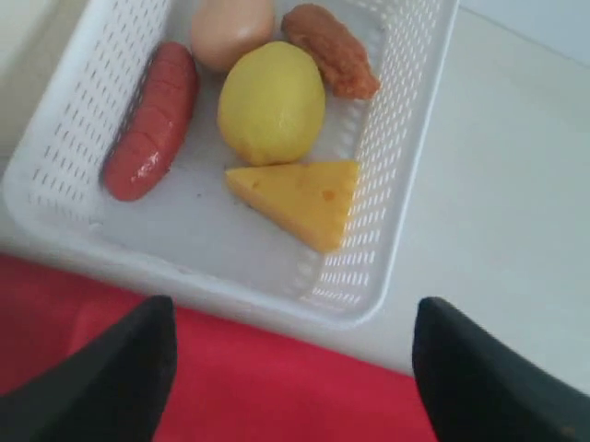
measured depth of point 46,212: 18.5 centimetres
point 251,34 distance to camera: 24.8 centimetres
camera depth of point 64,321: 22.4 centimetres
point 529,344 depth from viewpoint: 27.2 centimetres
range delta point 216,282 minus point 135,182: -6.0 centimetres
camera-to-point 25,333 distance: 22.1 centimetres
